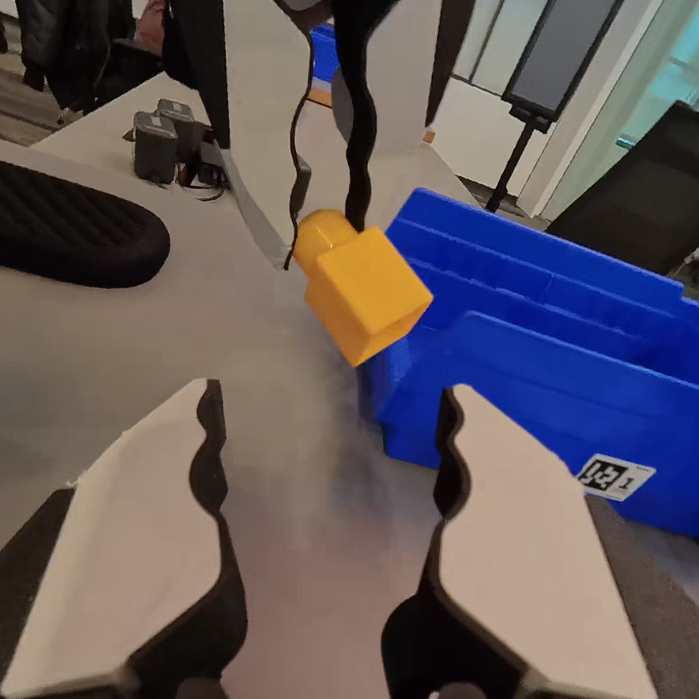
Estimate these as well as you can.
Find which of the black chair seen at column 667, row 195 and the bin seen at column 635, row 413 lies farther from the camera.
The black chair is deeper.
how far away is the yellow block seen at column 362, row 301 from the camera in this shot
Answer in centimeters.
Looks like 19.2 centimeters.
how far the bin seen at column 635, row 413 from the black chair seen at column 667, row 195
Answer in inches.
Estimated: 43.2 inches.
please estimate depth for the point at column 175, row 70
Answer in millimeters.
Approximately 194 millimeters.
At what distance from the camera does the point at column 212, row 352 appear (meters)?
Roughly 0.317 meters from the viewpoint.
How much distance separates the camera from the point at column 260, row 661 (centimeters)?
It's 16.3 centimeters away.
